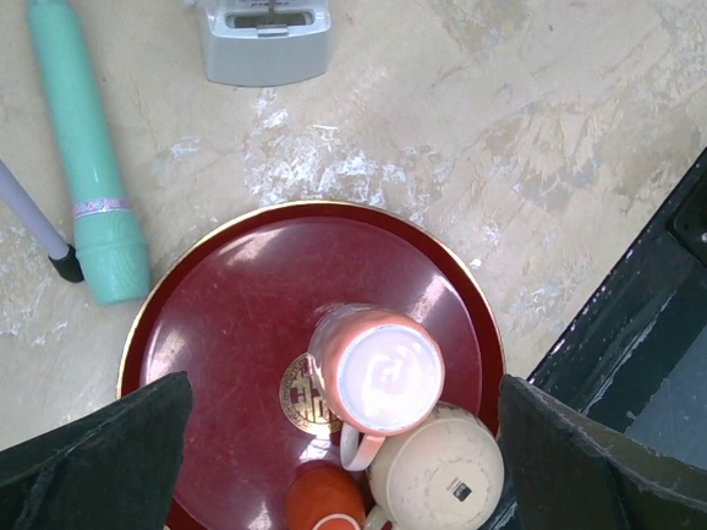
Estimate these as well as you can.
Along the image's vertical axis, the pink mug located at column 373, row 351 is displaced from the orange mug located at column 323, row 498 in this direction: up.
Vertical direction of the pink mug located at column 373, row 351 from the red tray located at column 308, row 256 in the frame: down
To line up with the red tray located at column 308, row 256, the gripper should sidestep left.
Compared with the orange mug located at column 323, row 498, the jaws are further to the right in the image.
